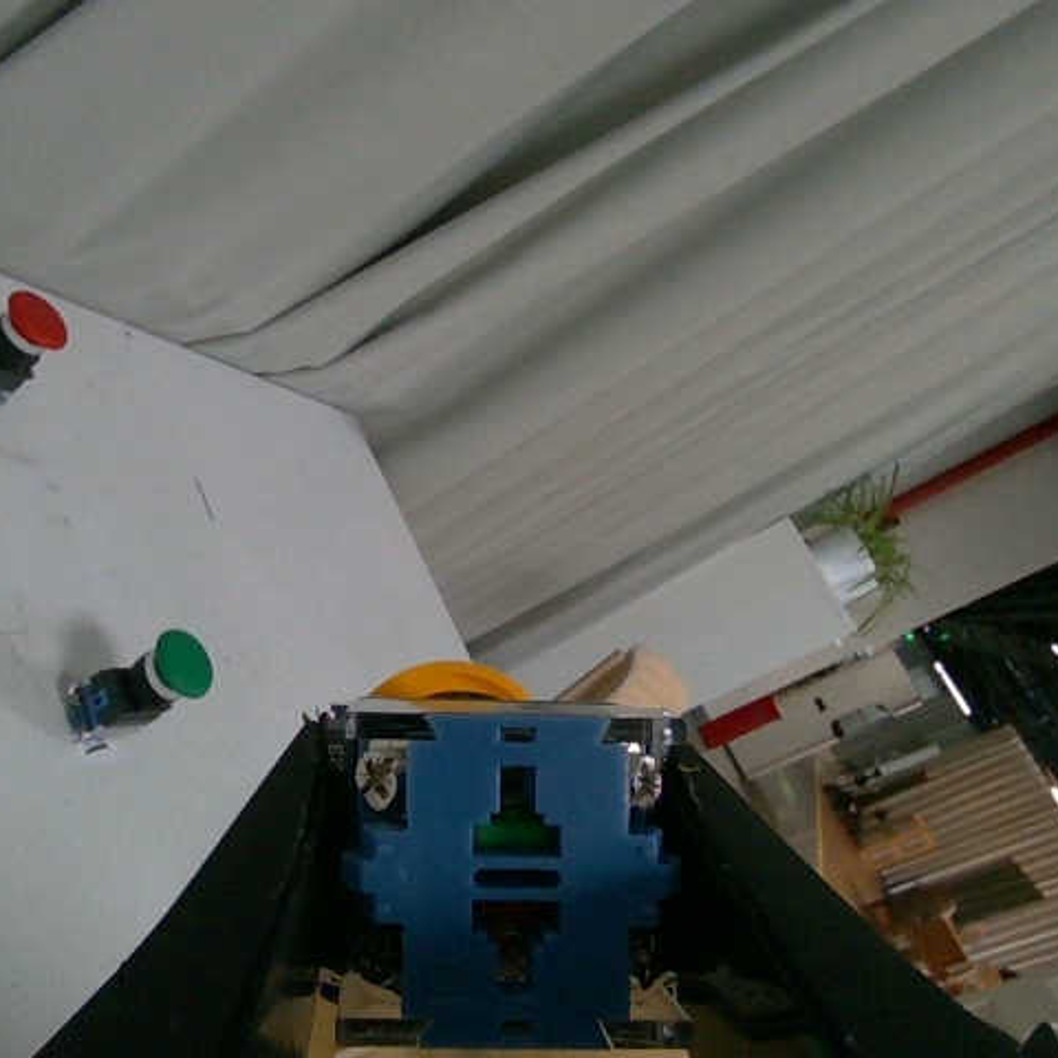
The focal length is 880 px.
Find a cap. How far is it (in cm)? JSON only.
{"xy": [181, 660], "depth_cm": 44.4}
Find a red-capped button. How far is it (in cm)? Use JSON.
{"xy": [34, 318], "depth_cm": 47.9}
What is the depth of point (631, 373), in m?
1.032
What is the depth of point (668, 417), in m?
1.189
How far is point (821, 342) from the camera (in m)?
1.184
